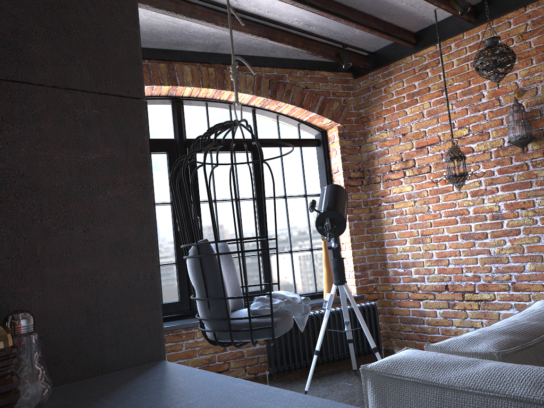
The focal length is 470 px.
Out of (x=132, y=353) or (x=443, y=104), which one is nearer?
(x=132, y=353)

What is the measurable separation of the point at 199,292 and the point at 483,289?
2.42 meters

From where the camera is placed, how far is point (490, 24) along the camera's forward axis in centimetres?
358

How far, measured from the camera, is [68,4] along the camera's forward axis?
85 centimetres

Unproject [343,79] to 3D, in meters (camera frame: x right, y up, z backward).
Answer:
(0.69, 1.23, -4.54)

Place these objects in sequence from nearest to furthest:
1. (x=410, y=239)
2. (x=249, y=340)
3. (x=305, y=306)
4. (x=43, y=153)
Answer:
(x=43, y=153) → (x=249, y=340) → (x=305, y=306) → (x=410, y=239)

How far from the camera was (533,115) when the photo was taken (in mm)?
3365

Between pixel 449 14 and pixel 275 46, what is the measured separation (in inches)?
55.7

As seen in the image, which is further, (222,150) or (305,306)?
(222,150)

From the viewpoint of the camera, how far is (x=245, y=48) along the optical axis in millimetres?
3984

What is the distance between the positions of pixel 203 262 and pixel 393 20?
2.63 meters

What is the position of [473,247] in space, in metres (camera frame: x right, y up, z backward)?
(1.59, -0.32, -3.72)

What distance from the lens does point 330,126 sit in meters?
4.53

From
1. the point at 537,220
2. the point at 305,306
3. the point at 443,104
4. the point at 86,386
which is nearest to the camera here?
the point at 86,386

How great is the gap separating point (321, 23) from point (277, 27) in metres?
0.35

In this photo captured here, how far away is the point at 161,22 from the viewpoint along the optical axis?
3.41m

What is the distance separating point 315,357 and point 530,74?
2527 mm

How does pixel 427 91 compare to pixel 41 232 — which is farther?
pixel 427 91

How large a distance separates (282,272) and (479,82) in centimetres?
3866

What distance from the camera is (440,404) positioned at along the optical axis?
47.9 inches

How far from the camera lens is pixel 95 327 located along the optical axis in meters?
0.81

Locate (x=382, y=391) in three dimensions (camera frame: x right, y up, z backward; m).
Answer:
(0.32, -0.53, -1.35)

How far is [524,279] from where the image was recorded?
11.3 feet
